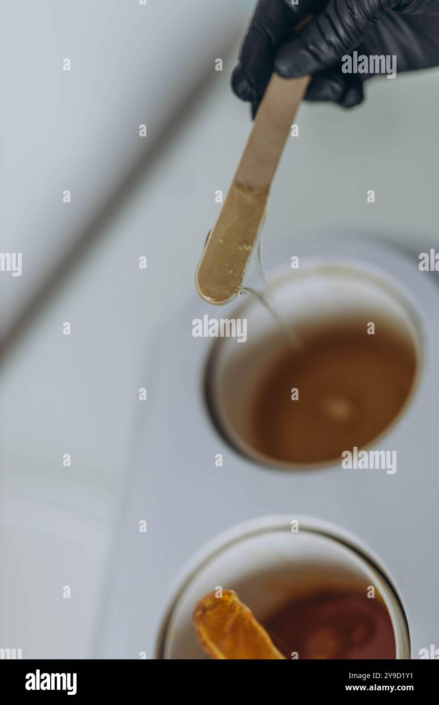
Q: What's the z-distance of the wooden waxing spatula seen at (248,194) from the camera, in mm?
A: 372 millimetres
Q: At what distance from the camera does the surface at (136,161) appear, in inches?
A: 20.7 inches
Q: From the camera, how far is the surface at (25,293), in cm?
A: 52.5 centimetres
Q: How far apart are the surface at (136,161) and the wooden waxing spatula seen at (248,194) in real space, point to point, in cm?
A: 17.0 centimetres
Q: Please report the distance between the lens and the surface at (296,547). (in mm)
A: 394 millimetres
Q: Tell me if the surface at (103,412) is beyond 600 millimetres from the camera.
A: no
